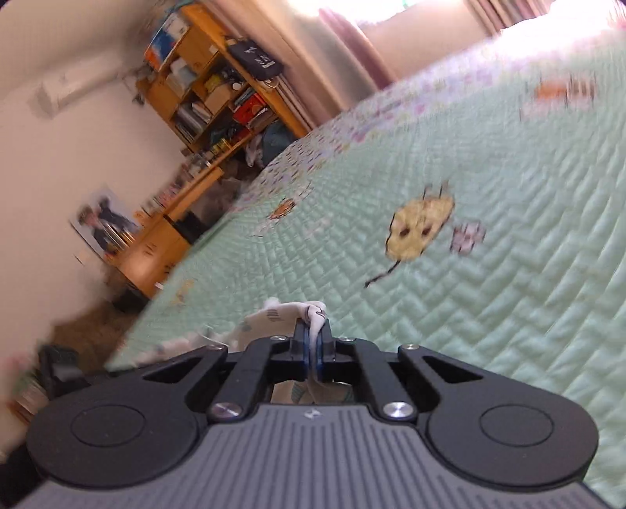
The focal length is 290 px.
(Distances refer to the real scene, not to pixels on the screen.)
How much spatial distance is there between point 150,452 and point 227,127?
8.216 feet

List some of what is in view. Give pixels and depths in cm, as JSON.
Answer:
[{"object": "wooden bookshelf", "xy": [219, 98], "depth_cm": 196.8}]

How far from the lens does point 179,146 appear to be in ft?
7.62

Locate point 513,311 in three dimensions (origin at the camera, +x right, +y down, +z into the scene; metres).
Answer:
(0.122, 0.034, 0.147)

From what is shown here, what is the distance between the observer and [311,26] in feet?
5.32

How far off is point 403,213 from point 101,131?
2.53 meters

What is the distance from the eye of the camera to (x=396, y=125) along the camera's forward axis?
1.959ft

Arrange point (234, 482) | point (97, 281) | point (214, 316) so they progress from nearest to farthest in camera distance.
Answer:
1. point (234, 482)
2. point (214, 316)
3. point (97, 281)

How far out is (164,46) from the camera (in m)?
1.67

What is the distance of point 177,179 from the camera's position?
218.7 cm

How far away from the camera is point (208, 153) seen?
6.995 ft

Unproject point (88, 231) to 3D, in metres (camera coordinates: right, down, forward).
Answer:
(-1.591, -0.177, 1.587)

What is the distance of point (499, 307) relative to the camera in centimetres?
15.6

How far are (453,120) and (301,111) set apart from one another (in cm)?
187.4

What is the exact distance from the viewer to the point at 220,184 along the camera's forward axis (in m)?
2.25

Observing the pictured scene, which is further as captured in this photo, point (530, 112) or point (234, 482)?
point (530, 112)

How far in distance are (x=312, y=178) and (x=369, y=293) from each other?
483 millimetres

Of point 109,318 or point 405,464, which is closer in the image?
point 405,464
